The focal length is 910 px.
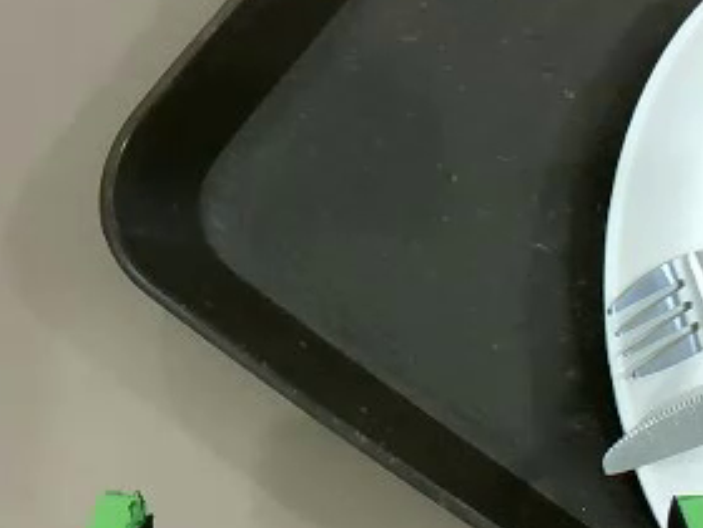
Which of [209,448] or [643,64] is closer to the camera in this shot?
[209,448]

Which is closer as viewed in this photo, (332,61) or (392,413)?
(392,413)

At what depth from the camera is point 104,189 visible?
220mm

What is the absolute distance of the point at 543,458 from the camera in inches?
9.82

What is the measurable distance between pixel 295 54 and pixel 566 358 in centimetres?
11.6

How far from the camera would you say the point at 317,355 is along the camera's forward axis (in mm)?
239

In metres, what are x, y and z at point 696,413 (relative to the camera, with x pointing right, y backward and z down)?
(0.095, -0.237, 0.042)

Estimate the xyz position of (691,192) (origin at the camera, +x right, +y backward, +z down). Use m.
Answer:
(0.098, -0.250, -0.021)

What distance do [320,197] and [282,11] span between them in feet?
0.171

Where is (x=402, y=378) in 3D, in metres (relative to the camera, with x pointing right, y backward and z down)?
(0.014, -0.248, 0.031)

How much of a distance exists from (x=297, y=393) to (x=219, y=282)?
4.3 cm

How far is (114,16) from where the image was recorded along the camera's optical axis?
25.1 cm

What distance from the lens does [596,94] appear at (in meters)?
0.264

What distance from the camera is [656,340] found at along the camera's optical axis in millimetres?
245

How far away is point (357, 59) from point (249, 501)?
0.417 feet

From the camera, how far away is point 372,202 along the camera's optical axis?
0.829 feet

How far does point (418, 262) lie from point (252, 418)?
0.062m

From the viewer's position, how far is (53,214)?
9.57 inches

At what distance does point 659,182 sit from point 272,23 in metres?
0.116

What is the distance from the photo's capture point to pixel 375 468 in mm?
245

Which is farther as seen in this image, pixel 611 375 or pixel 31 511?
pixel 611 375
